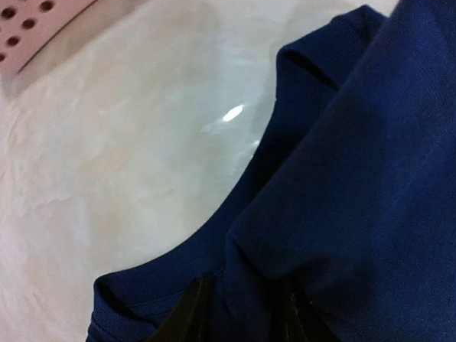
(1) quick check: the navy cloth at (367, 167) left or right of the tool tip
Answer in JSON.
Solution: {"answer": "right"}
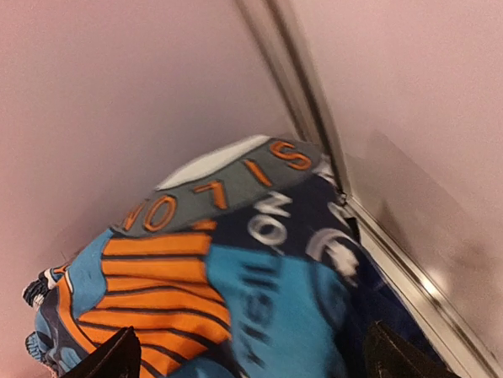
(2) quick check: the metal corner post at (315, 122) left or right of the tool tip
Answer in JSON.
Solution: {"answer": "right"}
